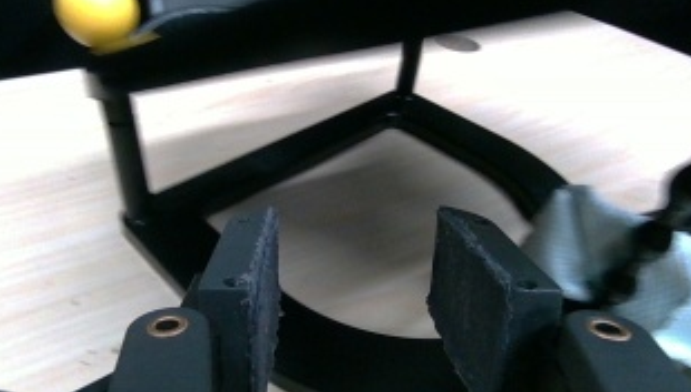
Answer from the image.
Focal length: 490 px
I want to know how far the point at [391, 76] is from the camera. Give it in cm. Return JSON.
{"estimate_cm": 49}
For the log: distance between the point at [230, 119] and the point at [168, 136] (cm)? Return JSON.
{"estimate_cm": 5}
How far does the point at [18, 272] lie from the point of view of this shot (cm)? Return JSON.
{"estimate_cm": 25}
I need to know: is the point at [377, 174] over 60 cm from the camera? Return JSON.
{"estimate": false}
